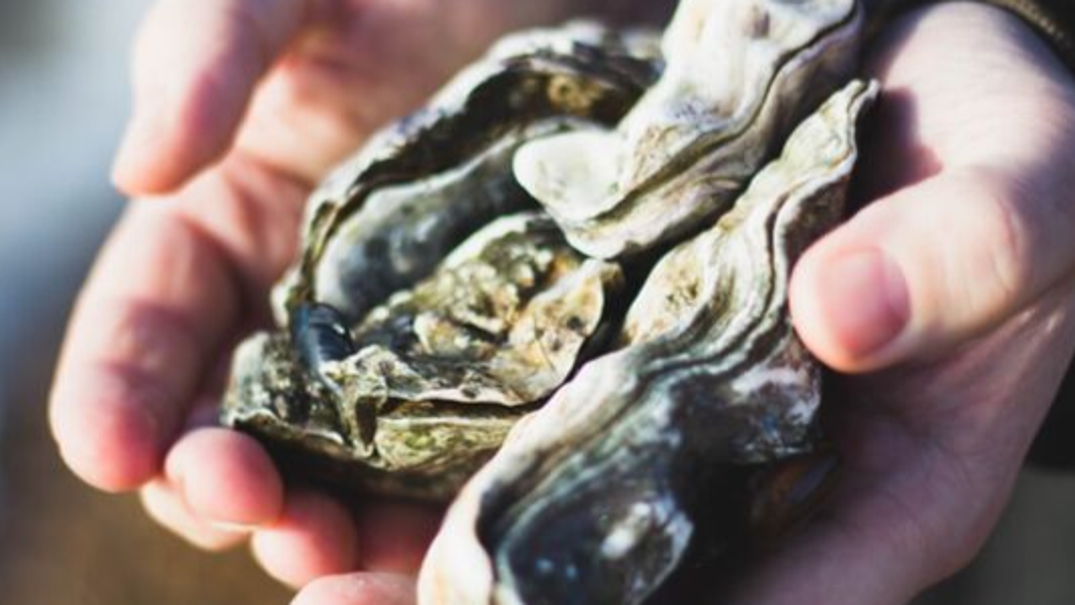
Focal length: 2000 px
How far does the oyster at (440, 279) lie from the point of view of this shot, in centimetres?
Approximately 34.7 centimetres.

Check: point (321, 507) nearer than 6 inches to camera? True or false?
false

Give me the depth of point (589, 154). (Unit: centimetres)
It's 34.0 centimetres away.

